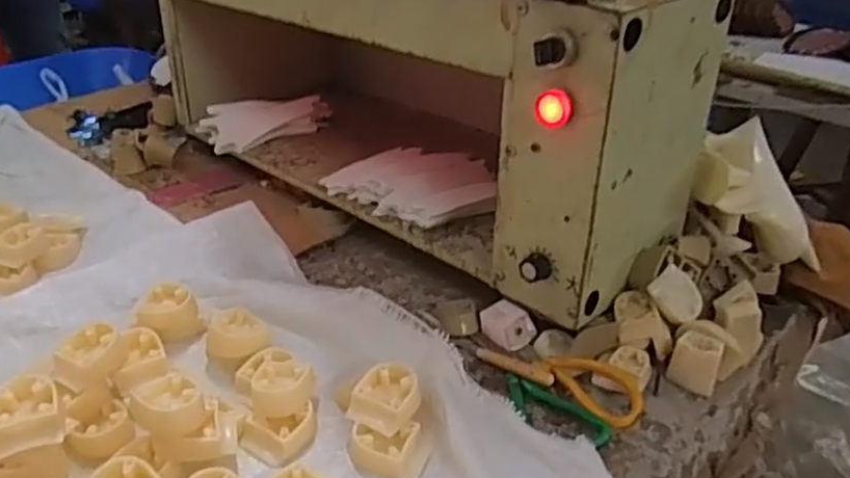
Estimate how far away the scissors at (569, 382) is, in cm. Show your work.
Edges: (479, 348), (629, 427)
Real span parallel to the image plane ≈ 14.5 cm
Apparent span = sqrt((629 - 479)^2 + (427 - 348)^2) = 170 px
Focal length ≈ 720 px
Depth = focal length * real span / apparent span = 720 * 14.5 / 170 = 61.4 cm
